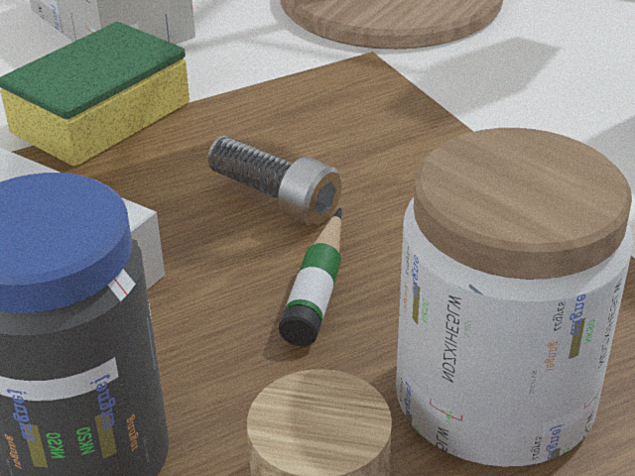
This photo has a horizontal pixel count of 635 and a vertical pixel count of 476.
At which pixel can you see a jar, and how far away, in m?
[510, 293], 0.345 m

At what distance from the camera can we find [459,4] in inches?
27.11

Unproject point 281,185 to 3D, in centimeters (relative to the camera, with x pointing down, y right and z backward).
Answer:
(-2.5, -1.7, -50.9)

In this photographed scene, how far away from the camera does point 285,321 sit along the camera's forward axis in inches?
17.57

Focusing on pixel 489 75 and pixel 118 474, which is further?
pixel 489 75

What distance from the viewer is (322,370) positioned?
1.294 feet

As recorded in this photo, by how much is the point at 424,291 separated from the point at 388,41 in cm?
33.0

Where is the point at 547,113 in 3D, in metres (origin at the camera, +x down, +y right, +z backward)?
(-0.071, 0.132, -0.606)

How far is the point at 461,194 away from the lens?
357 millimetres

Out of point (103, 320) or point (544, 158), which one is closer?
point (103, 320)

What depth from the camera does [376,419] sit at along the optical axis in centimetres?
37.5

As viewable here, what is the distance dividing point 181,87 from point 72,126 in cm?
7.9

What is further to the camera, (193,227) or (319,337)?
(193,227)

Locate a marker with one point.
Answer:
(313, 287)

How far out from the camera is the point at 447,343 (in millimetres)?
368

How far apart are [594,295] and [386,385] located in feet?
0.38

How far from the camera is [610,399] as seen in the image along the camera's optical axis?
428 millimetres

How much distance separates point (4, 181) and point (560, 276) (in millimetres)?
186

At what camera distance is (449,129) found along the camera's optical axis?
1.943 feet
